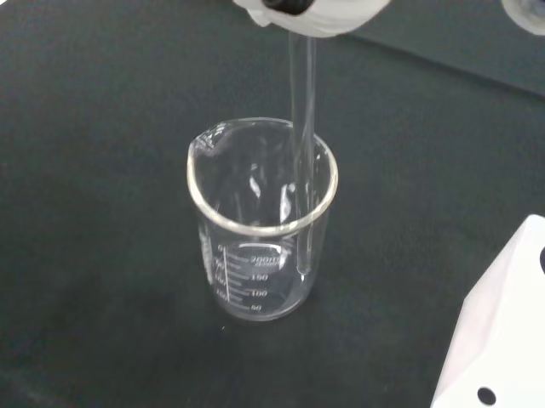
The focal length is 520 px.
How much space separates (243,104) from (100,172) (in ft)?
0.391

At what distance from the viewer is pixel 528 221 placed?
243 millimetres

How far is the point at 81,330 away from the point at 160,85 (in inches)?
8.04

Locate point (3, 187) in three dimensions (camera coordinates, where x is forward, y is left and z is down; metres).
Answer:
(0.343, 0.177, -0.011)

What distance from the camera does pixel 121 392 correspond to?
269 millimetres

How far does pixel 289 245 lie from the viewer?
0.232m

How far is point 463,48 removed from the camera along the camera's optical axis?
17.88 inches

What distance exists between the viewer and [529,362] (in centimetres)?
20.5

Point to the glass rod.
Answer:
[301, 127]

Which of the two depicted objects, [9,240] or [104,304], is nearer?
[104,304]

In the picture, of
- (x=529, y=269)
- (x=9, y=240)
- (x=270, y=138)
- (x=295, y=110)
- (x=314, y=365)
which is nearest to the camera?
(x=529, y=269)

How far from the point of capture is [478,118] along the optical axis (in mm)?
403

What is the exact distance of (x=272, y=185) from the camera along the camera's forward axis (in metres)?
0.279

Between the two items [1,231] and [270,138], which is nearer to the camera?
[270,138]

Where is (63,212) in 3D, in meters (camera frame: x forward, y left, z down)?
(0.333, 0.135, 0.005)

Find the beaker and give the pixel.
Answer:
[260, 226]

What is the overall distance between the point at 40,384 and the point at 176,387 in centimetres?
6.9

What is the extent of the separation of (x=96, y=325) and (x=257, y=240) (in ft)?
0.406

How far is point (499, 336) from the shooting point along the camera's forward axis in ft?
0.691
